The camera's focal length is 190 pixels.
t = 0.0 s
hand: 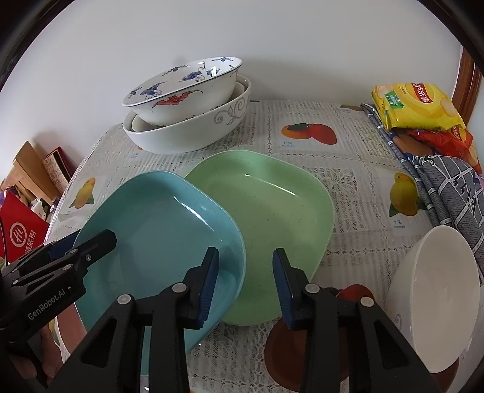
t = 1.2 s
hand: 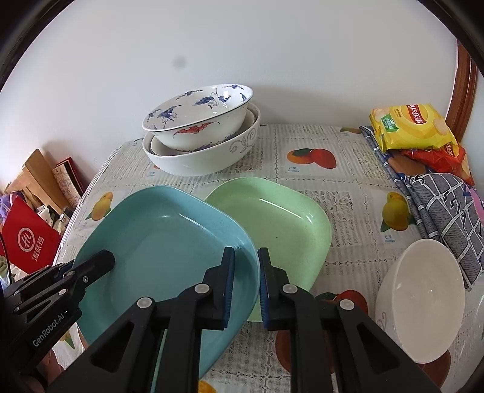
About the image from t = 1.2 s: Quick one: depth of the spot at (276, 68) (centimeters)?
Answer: 28.7
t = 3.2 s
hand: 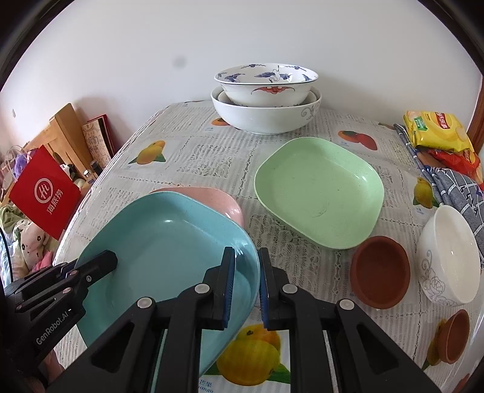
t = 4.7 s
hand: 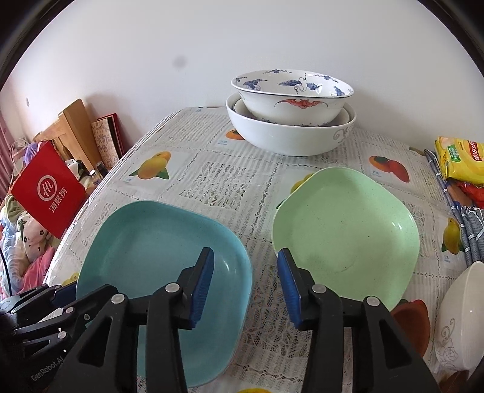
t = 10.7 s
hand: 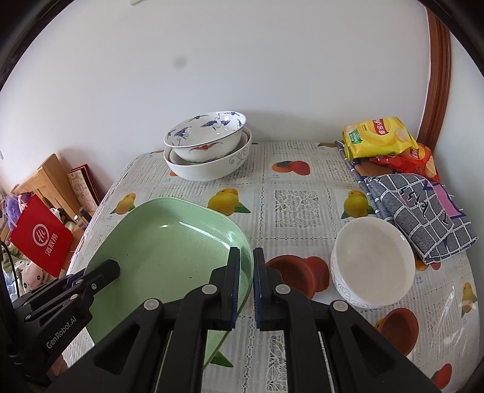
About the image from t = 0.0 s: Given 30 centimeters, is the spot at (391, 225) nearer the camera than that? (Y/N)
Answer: Y.
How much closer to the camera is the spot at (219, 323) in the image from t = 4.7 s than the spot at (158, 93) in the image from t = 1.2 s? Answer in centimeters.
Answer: 20.9
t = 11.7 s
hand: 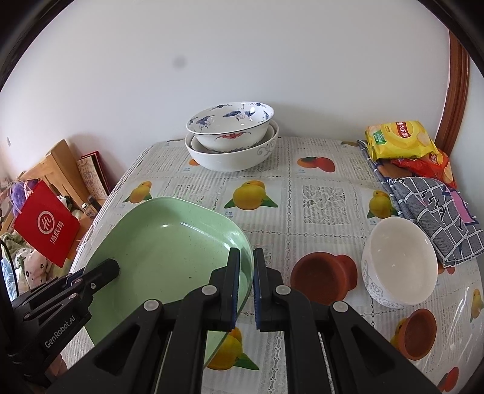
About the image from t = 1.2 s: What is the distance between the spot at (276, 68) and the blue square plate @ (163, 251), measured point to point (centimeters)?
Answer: 36.1
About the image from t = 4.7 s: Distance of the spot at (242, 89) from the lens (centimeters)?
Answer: 19.4
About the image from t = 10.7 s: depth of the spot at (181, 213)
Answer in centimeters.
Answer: 16.3
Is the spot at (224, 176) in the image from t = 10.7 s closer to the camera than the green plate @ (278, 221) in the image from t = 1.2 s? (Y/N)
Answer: N.
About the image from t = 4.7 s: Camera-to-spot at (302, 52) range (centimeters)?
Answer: 25.5
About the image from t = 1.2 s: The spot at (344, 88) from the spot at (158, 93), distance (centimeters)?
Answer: 40.5
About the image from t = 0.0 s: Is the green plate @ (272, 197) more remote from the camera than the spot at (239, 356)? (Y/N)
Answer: Y.
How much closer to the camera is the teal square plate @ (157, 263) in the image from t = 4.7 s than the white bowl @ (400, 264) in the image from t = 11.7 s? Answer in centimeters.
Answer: 5.7
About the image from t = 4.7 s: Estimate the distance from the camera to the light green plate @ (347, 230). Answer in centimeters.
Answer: 17.7
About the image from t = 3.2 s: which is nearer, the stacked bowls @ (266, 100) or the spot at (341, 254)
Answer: spot at (341, 254)
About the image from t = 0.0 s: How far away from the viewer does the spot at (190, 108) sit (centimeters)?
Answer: 18.7
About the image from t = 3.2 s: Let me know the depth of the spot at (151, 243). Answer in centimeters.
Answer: 14.3
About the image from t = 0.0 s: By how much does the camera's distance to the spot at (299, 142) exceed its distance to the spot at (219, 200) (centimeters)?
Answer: 4.6
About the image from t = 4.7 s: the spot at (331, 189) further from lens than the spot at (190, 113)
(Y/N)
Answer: N.
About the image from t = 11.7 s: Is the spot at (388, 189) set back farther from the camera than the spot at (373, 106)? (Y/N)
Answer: N.
